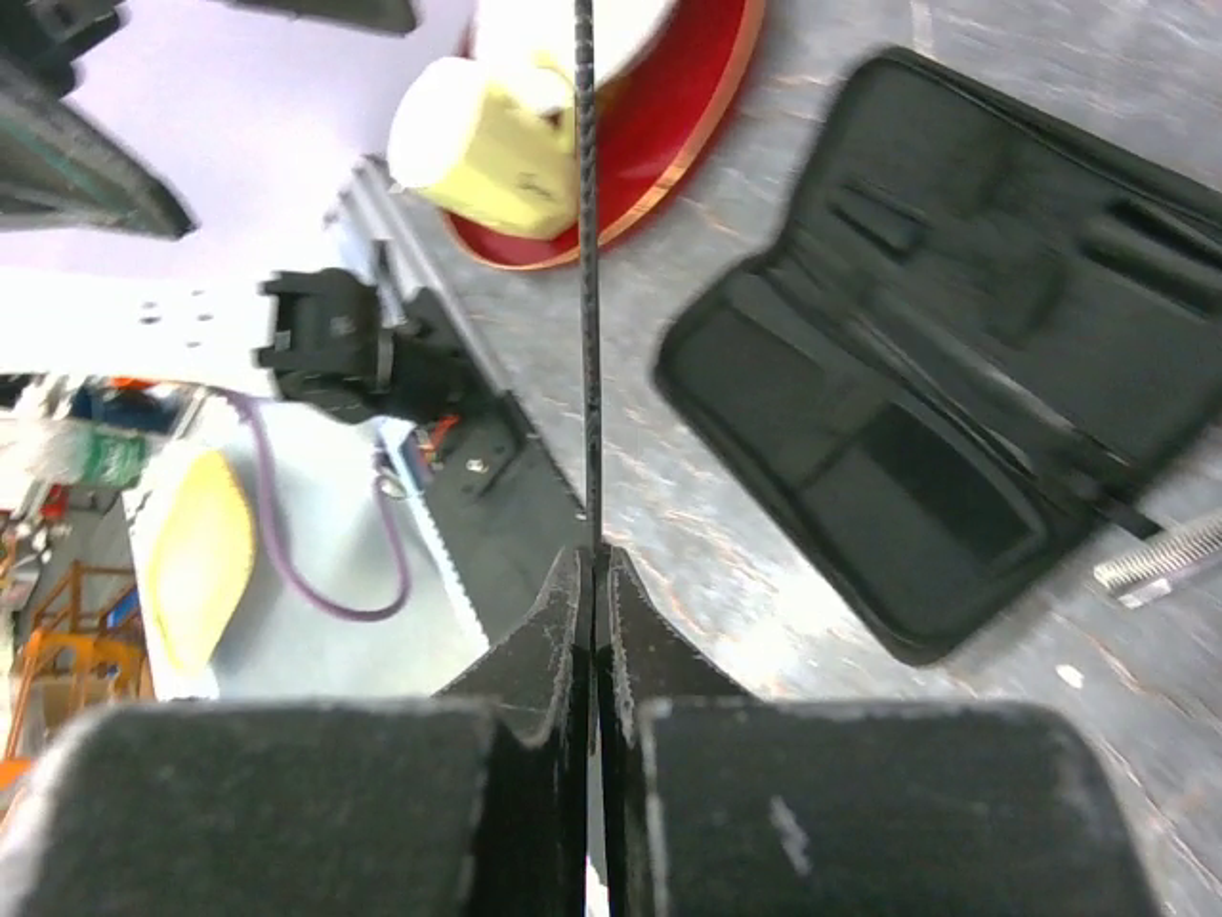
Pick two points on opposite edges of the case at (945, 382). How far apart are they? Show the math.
Actual size ~ 20.1 cm
Endpoints: (816, 563), (1114, 147)
Apparent size = sqrt((1114 - 816)**2 + (563 - 147)**2) = 512 px
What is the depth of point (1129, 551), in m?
0.291
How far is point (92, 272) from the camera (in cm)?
69.3
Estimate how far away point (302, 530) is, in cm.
69.5
